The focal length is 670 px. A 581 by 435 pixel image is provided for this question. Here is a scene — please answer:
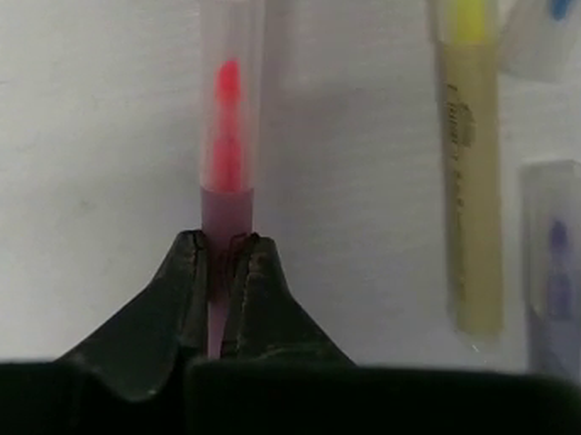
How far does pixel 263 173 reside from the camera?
16.1cm

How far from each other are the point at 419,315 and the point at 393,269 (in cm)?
1.6

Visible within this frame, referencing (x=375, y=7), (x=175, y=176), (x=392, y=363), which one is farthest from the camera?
(x=392, y=363)

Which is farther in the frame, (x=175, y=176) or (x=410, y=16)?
(x=175, y=176)

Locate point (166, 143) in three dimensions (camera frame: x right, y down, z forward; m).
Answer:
(-0.030, -0.018, 0.158)

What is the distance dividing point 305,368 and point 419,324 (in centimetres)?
15.0

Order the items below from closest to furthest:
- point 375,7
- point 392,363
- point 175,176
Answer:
point 375,7
point 175,176
point 392,363

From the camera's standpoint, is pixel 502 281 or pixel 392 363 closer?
pixel 502 281

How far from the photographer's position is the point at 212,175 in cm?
14.3

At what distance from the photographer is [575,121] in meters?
0.152

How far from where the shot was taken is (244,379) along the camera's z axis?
0.034 metres

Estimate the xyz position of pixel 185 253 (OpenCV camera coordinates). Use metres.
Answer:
(-0.020, 0.007, 0.128)

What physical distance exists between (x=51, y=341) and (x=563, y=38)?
154mm

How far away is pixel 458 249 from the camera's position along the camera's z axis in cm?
16.3

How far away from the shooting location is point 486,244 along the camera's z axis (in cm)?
16.1

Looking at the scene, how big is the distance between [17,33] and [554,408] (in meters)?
0.145

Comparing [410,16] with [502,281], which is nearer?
[410,16]

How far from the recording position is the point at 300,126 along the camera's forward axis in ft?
0.508

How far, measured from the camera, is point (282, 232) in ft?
0.553

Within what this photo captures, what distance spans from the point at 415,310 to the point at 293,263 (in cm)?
3.5

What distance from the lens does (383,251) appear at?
17.0 cm

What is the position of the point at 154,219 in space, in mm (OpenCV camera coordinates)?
(-35, 0, 168)
